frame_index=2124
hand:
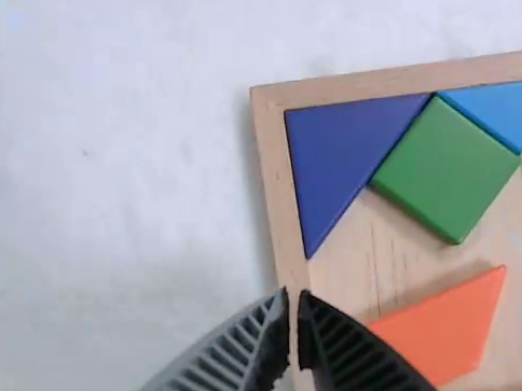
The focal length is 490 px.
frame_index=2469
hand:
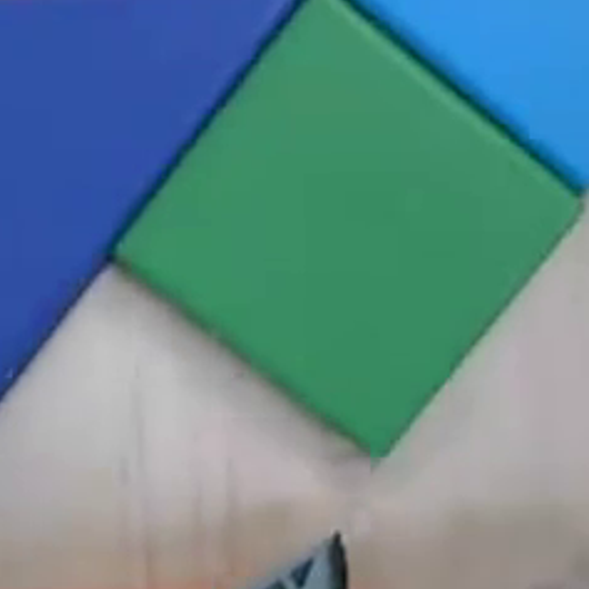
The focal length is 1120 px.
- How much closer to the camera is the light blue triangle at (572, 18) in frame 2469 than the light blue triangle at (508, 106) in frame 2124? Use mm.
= 35
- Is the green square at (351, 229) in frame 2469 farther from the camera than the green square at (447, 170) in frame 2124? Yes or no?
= No.
